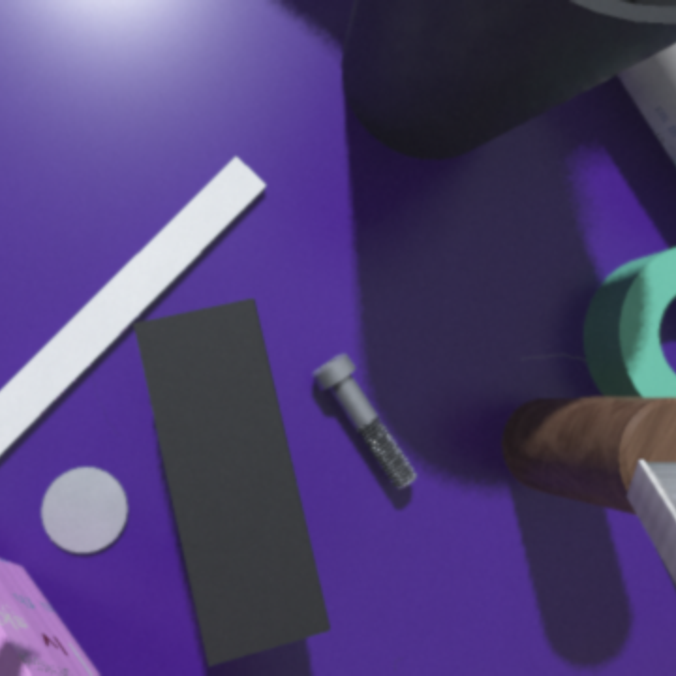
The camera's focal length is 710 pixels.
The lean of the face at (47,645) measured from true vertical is 0°.
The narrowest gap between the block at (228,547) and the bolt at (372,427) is 0.017 m.
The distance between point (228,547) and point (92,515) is 0.058 m.
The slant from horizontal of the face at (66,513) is 0°.
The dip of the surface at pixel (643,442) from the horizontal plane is 0°.
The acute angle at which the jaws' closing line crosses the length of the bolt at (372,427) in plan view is 56°.
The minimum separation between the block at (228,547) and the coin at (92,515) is 0.014 m.
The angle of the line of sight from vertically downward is 14°.
